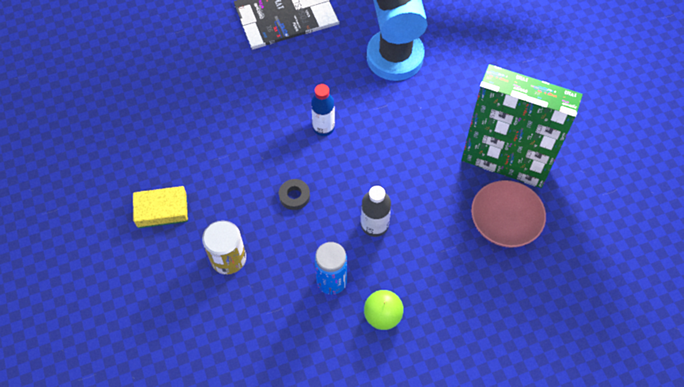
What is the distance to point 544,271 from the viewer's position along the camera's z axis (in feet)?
5.17

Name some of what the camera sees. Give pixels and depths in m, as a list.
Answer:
- box (519, 125): 1.509 m
- bowl (508, 214): 1.635 m

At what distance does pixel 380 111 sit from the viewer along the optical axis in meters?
1.76

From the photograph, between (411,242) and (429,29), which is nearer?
(411,242)

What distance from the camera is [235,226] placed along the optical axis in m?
1.51

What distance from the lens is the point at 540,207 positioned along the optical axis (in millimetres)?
1598

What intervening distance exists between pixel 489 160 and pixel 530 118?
0.650 ft

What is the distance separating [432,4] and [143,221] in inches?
35.17

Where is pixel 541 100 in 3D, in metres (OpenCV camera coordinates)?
(0.376, -0.175, 1.436)

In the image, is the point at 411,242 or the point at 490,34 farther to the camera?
the point at 490,34

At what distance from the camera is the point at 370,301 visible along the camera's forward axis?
1482 mm

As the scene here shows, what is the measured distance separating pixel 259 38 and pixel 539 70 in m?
0.68

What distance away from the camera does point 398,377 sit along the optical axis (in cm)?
147.5

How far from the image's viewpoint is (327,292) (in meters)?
1.54

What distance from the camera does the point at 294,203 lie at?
1.63 metres

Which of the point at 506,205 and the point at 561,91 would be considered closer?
the point at 561,91

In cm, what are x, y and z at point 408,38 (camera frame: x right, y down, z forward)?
(14.7, -34.4, 168.8)

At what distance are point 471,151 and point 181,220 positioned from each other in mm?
641
